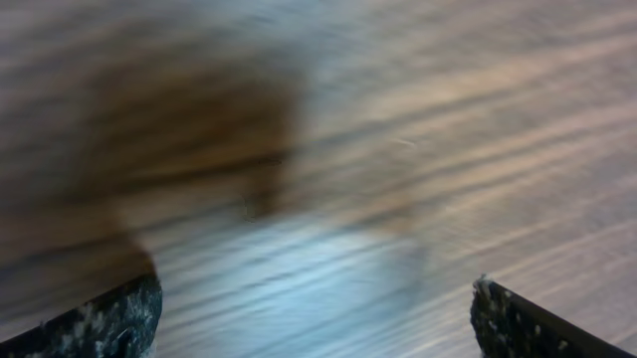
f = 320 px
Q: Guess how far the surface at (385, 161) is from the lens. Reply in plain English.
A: The depth is 10.3 centimeters.
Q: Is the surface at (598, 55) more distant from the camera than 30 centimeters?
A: Nope
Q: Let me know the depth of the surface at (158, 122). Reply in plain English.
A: I'd say 8.3 centimeters.
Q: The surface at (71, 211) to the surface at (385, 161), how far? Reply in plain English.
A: Just about 8.9 centimeters.
